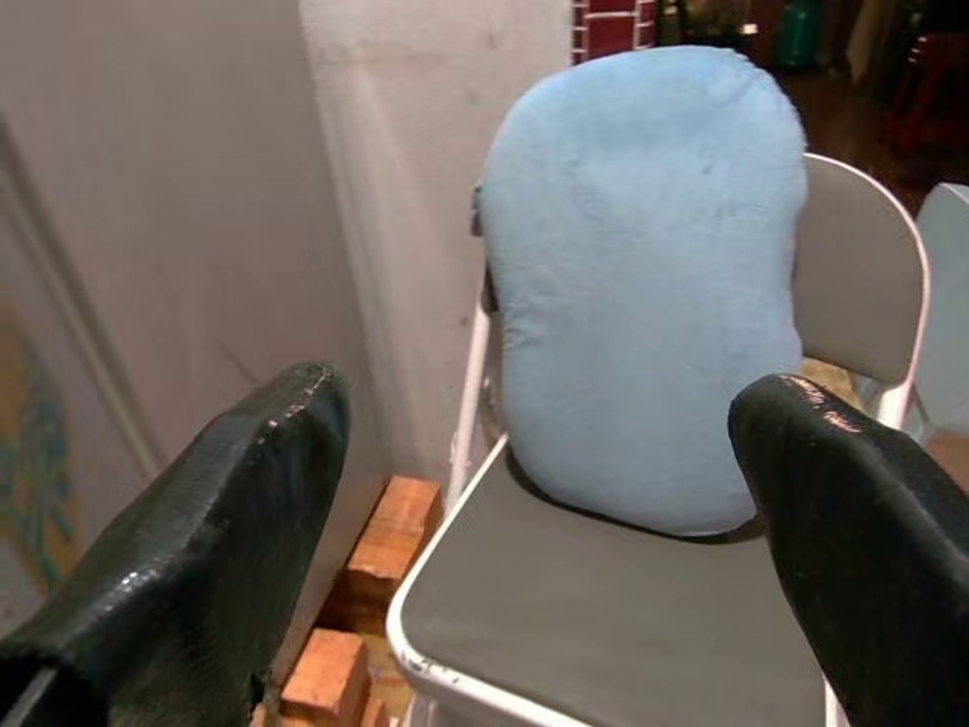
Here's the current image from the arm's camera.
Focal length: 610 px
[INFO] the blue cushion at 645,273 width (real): 26.9 centimetres
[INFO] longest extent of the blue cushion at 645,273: 43.7 centimetres
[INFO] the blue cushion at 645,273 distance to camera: 54.0 centimetres
